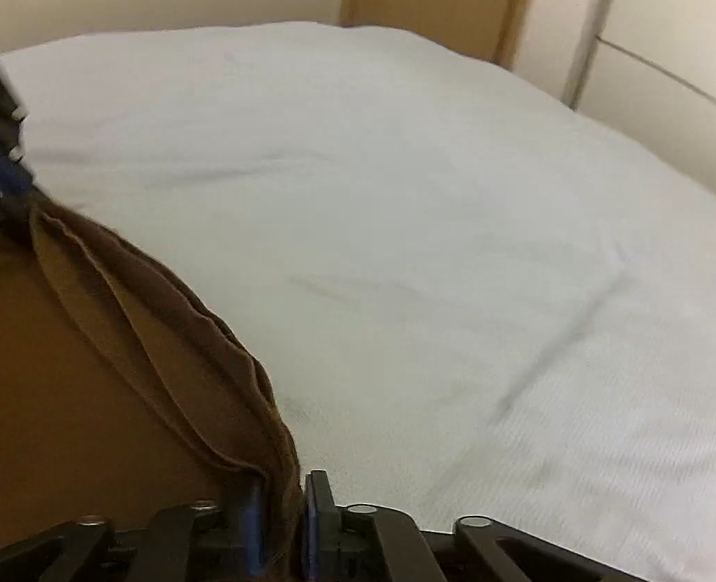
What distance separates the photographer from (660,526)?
251mm

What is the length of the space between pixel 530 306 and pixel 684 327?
0.184 metres

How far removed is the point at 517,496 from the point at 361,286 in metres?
0.177

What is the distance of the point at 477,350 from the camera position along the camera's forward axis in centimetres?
34.3

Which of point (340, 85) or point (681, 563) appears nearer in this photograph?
point (681, 563)

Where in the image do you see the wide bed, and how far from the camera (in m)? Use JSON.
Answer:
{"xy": [503, 243], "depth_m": 0.467}

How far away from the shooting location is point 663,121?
1667 mm

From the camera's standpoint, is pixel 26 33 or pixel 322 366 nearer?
pixel 322 366

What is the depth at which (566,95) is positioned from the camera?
186.9cm

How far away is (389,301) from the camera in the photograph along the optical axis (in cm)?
35.8

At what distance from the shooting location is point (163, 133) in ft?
1.590

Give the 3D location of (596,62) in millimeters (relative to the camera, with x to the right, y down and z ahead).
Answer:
(944, -919, 1741)

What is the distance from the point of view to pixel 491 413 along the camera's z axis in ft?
0.986

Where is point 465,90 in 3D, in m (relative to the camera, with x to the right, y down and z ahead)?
(0.195, -0.359, 0.862)

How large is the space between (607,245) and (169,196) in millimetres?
446

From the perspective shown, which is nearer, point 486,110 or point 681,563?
point 681,563

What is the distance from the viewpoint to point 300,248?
38.1 centimetres

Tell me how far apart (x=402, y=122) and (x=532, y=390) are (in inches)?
16.65
